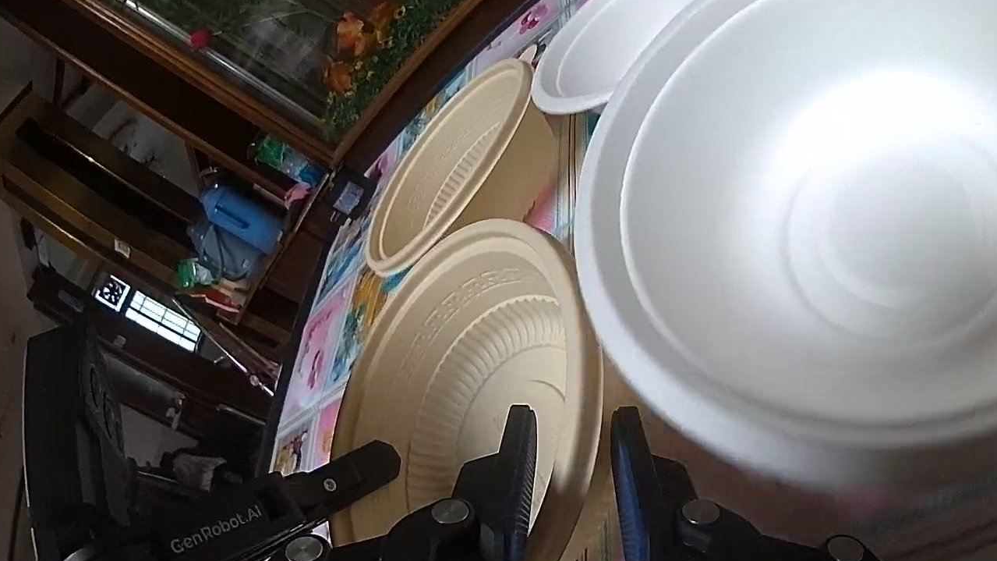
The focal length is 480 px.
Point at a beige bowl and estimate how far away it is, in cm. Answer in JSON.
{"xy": [482, 161], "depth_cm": 20.3}
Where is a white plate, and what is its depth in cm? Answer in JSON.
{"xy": [582, 66], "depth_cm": 21.9}
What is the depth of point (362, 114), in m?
1.26
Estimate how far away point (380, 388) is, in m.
0.19
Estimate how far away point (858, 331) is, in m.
0.11
